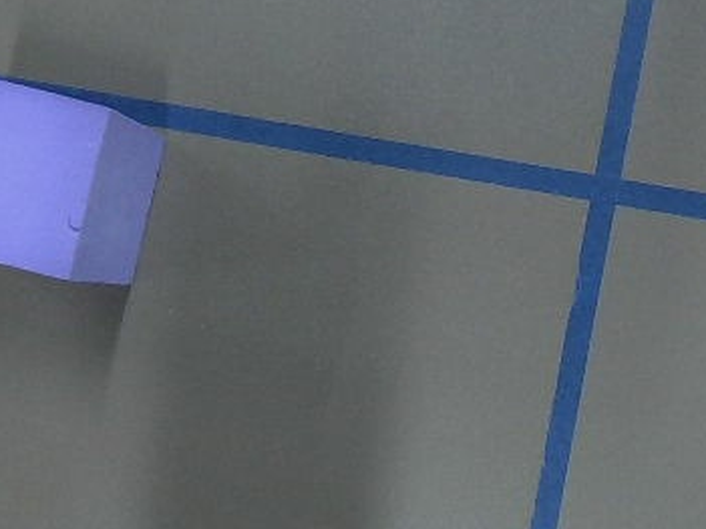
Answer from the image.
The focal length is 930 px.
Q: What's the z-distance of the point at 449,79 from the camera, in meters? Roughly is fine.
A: about 0.36 meters
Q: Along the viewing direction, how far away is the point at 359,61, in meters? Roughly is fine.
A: about 0.37 meters
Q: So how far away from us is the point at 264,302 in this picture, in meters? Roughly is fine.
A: about 0.37 meters
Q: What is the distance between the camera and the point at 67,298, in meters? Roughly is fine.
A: about 0.38 meters
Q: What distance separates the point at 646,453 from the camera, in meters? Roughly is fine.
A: about 0.35 meters
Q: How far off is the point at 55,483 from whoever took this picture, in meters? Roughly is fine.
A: about 0.37 meters
